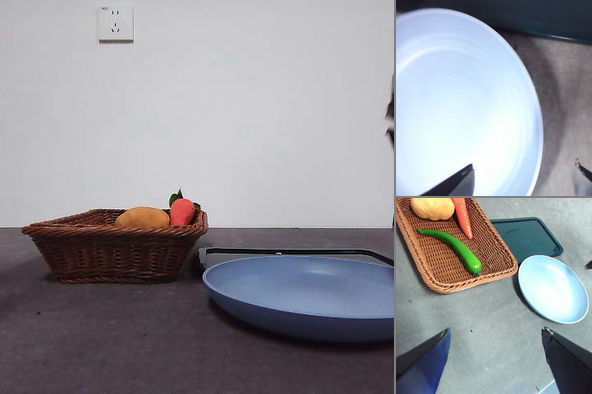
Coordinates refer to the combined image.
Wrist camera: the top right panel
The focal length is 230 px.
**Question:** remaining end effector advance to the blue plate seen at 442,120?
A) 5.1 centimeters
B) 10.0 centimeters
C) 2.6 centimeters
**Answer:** B

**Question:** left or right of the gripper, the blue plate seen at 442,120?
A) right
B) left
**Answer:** B

